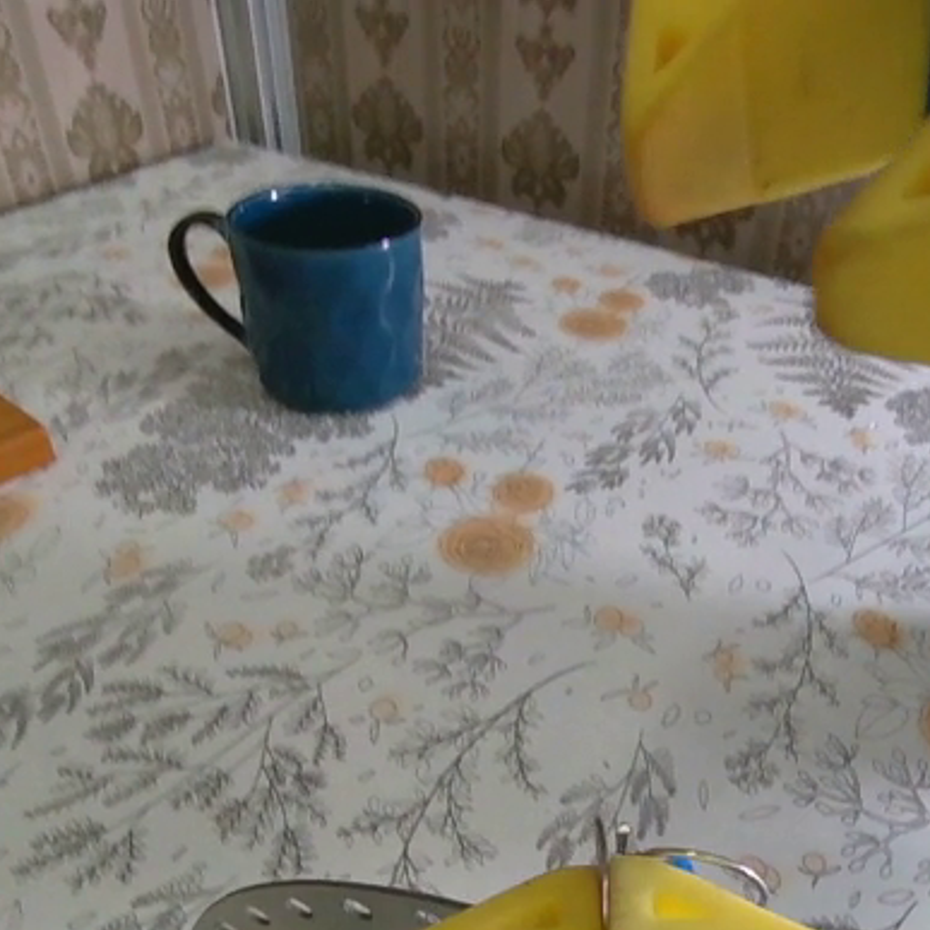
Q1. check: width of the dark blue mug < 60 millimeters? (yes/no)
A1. no

